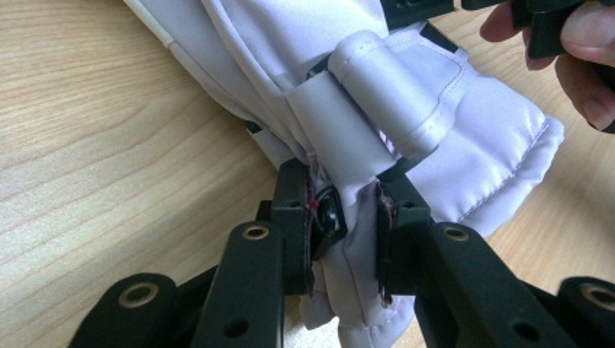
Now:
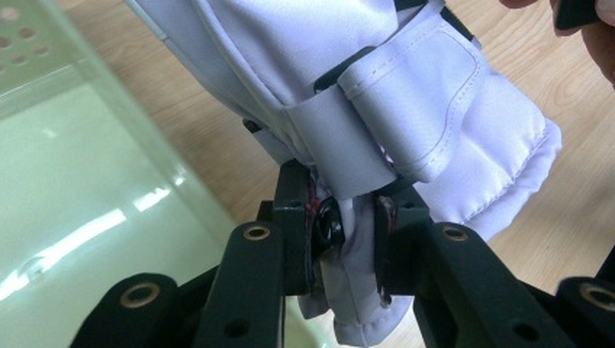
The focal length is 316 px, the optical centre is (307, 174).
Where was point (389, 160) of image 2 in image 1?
moved
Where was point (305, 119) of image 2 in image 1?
moved
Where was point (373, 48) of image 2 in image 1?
moved
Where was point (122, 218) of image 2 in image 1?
out of view
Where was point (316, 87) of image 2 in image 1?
moved
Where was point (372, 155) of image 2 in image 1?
moved
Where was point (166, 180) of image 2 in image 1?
out of view
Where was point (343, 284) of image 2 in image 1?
moved
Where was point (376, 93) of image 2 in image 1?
moved
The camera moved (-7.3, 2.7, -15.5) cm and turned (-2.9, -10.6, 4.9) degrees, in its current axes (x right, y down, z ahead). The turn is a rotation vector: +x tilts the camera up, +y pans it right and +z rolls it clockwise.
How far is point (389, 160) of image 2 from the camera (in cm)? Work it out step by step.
Match in image 1: it moved, so can't triangulate
Depth by eye ≈ 8.0 cm
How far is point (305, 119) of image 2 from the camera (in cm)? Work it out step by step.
Match in image 1: it moved, so can't triangulate
Depth by eye ≈ 7.9 cm
